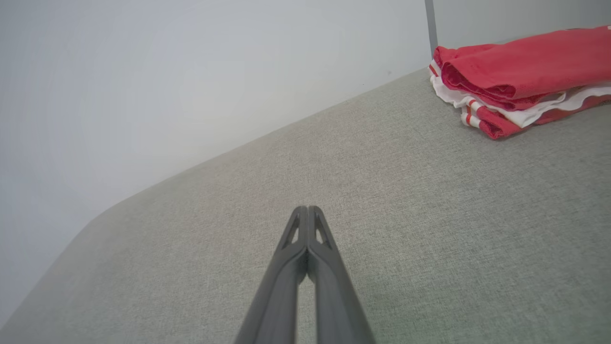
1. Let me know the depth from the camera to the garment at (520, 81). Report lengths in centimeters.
18.2 cm
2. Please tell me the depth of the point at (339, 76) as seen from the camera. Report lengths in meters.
0.561 m
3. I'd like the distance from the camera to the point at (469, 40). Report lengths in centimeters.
51.2 cm
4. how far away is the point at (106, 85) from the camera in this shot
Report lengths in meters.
0.567 m
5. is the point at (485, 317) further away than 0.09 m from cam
yes
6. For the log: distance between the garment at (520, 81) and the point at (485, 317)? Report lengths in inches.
7.2 in
